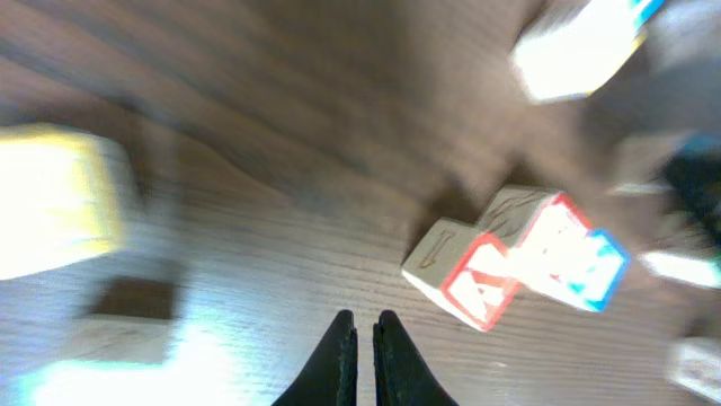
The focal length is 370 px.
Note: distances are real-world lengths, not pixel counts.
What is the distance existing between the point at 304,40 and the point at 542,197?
0.115 metres

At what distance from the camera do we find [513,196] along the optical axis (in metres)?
0.170

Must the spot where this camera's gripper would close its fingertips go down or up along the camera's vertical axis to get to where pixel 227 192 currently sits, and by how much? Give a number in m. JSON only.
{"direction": "up", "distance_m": 0.037}

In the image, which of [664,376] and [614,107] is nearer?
[614,107]

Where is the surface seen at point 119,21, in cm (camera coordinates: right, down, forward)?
(-7.5, -5.5, 11.1)

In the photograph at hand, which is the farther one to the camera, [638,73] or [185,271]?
[638,73]

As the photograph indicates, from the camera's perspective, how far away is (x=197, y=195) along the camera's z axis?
0.126m

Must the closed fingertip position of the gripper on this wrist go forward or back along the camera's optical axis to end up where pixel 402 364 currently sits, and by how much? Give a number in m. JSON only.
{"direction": "back", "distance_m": 0.027}

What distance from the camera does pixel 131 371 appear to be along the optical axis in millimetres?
97

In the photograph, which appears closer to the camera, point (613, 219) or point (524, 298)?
point (524, 298)

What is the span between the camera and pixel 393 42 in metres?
0.147

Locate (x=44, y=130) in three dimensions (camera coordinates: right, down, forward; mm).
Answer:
(-94, -21, 107)

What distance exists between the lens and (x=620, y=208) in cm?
21.5

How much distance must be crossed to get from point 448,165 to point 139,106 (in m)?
0.121

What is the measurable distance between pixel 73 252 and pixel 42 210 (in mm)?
12

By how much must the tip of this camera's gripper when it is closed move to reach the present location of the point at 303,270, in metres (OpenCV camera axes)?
(-0.022, -0.007, 0.048)

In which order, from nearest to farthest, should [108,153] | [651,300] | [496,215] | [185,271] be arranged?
[108,153]
[185,271]
[496,215]
[651,300]

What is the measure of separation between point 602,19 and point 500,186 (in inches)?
3.15

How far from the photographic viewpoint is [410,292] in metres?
0.164

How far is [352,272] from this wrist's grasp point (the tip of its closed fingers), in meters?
0.057

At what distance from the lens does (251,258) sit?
0.444 ft

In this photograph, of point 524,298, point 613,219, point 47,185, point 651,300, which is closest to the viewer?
point 47,185

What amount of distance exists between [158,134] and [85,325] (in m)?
0.063

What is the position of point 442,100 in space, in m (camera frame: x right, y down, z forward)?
(0.034, -0.044, 0.159)

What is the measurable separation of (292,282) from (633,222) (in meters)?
0.210

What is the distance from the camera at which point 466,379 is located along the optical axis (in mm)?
184

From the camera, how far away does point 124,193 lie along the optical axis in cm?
11.1
